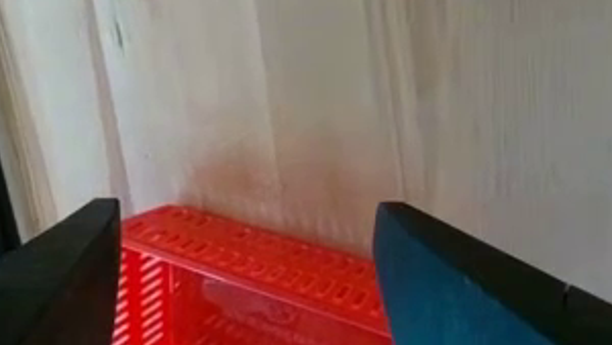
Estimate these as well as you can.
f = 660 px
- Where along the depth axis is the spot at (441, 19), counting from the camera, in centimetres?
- about 25.3 centimetres
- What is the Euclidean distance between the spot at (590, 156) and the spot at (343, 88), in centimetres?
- about 9.3 centimetres
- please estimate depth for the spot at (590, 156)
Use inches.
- about 10.0 inches
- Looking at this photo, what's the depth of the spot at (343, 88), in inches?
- about 10.9 inches
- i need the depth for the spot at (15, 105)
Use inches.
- about 13.9 inches
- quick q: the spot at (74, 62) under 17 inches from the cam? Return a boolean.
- true
